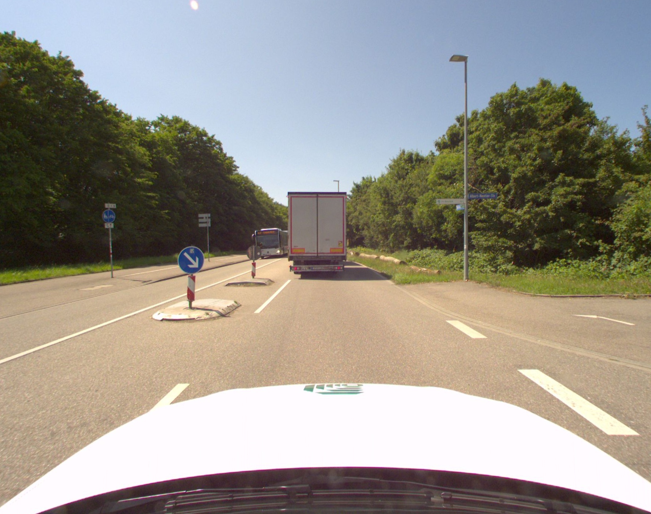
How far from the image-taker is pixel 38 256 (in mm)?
27882

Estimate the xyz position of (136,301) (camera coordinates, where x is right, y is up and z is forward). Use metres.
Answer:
(-5.39, -1.25, 10.56)

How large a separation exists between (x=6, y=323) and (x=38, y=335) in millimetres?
2533

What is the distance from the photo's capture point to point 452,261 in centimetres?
2043

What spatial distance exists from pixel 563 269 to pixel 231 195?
157 feet

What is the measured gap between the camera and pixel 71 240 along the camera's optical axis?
99.4 feet

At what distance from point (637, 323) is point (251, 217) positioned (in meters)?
57.1

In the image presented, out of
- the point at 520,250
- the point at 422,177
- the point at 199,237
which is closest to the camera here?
the point at 520,250

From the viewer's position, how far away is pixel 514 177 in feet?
50.2

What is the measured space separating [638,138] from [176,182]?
41.6 m

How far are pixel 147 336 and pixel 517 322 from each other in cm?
670

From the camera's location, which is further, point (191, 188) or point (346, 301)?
point (191, 188)

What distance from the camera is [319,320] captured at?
730 centimetres

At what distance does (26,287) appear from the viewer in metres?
13.8

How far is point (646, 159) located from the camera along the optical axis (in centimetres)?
1404

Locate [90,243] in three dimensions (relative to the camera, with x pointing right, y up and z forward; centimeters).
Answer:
(-1730, 101, 2698)

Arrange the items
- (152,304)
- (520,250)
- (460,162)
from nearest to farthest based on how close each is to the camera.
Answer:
(152,304)
(520,250)
(460,162)

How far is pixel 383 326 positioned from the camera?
678 centimetres

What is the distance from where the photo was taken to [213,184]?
5074cm

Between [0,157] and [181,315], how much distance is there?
20.7 metres

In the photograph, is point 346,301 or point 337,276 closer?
point 346,301

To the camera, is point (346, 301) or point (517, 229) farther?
point (517, 229)

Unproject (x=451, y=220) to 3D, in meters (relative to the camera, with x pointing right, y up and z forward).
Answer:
(7.74, 2.24, 22.25)
